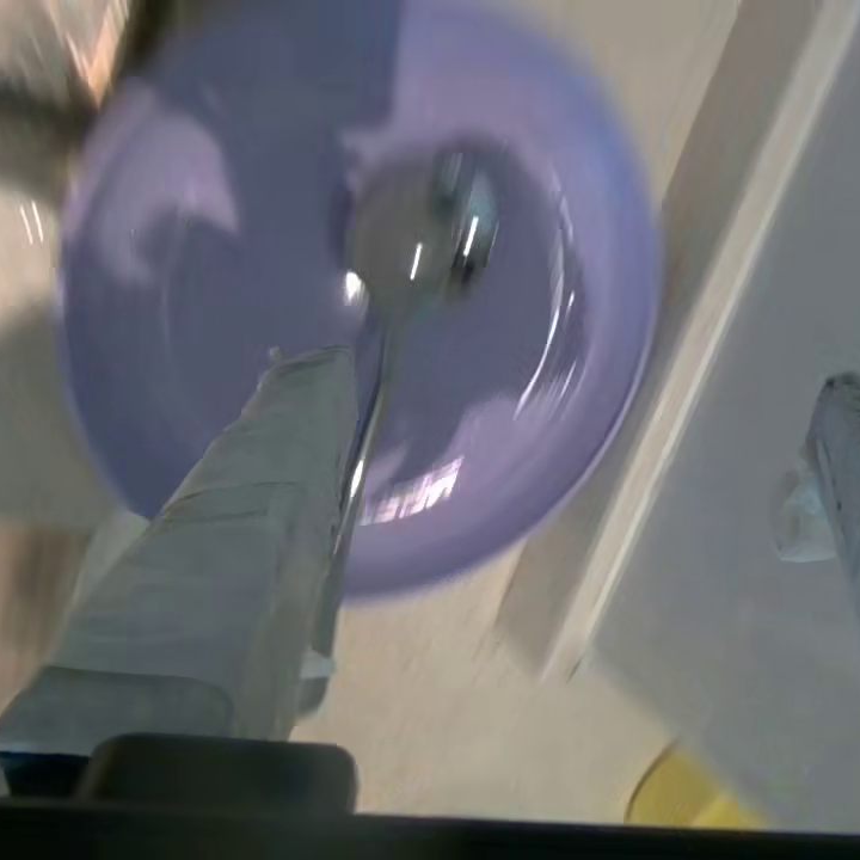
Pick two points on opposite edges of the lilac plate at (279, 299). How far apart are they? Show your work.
Actual span ≈ 20.0 cm
Edge pixels: (60, 299), (658, 299)
Apparent span = 658 - 60 = 598 px
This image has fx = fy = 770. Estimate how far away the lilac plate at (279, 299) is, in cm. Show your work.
Distance from the camera = focal length * actual span / apparent span = 770 * 20.0 / 598 = 25.8 cm
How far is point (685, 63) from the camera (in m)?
0.305
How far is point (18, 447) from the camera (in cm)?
23.1
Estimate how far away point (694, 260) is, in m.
0.309
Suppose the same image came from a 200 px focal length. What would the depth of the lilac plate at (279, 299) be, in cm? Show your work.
Distance from the camera = focal length * actual span / apparent span = 200 * 20.0 / 598 = 6.7 cm
